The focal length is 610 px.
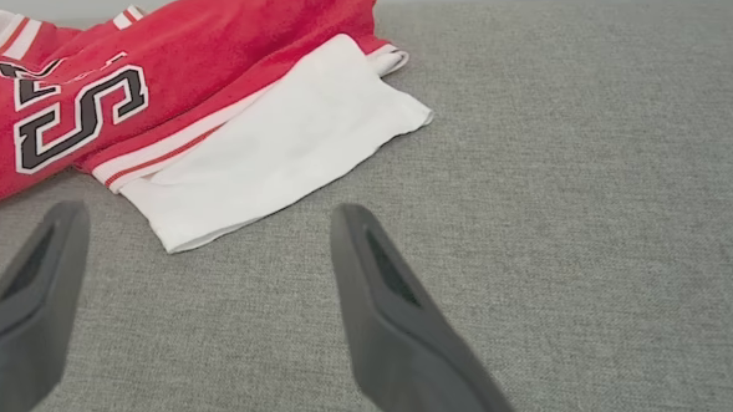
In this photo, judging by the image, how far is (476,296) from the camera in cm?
24.3

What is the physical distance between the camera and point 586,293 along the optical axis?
0.248m

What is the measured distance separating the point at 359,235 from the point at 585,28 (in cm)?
32.0

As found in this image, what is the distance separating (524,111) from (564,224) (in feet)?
0.229

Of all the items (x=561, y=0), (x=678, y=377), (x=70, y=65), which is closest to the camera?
(x=678, y=377)

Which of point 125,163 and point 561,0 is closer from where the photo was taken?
point 125,163

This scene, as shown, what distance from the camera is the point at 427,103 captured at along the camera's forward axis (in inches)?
12.49

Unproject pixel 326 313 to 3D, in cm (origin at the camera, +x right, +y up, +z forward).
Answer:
(-1.5, -3.9, 23.6)

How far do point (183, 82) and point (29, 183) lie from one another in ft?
0.293

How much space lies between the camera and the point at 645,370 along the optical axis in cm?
23.1

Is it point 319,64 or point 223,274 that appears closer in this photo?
point 223,274

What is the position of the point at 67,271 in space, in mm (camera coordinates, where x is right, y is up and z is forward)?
(-44, -11, 87)

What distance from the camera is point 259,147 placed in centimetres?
27.4

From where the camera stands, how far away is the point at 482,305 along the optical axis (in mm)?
242

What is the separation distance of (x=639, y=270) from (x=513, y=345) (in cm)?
5.8

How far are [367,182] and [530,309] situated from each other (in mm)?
80

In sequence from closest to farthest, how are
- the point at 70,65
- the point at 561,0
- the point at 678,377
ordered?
the point at 678,377, the point at 70,65, the point at 561,0

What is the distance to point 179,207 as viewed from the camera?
258mm

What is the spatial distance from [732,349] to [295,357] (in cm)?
14.1

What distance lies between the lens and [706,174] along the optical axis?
290 mm

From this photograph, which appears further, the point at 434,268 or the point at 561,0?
the point at 561,0

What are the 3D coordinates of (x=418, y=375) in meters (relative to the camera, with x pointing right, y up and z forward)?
(0.006, -0.021, 0.084)

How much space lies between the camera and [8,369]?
2.78 inches
